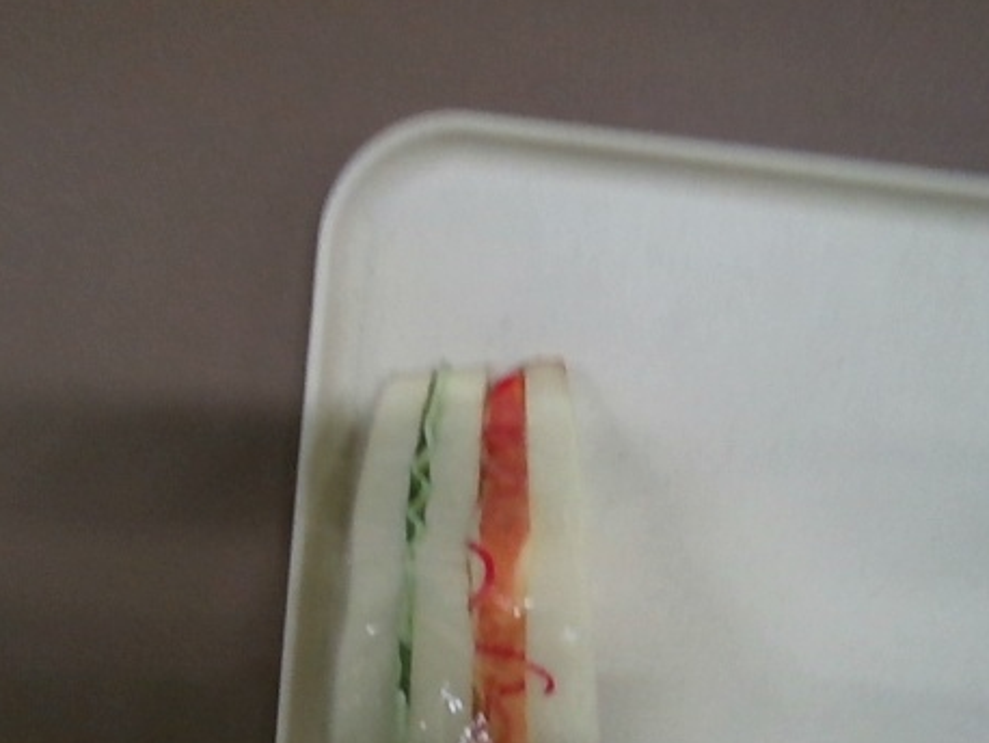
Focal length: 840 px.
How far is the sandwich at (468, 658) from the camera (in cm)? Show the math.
Actual size ~ 5.1 cm
Edge pixels: (337, 658), (592, 658)
Size in the image = 592 - 337 = 255 px
Depth = focal length * actual size / size in the image = 840 * 5.1 / 255 = 16.8 cm
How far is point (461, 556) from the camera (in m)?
0.181
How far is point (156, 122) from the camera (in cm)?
22.0
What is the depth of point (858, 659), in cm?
23.3
